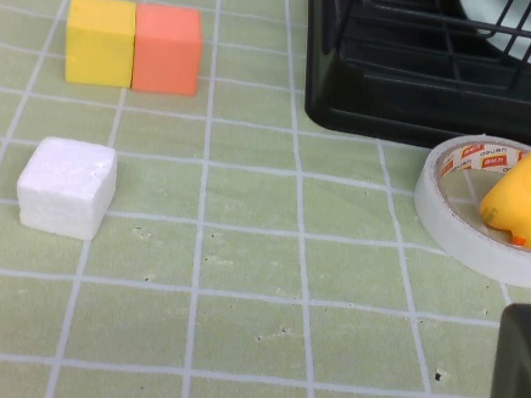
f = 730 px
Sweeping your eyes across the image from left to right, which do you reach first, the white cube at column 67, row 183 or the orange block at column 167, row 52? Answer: the white cube
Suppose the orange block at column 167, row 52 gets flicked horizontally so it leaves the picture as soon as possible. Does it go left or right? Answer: left
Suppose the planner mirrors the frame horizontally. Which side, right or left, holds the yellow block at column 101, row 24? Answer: right
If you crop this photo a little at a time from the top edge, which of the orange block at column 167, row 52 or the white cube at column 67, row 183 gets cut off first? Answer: the orange block
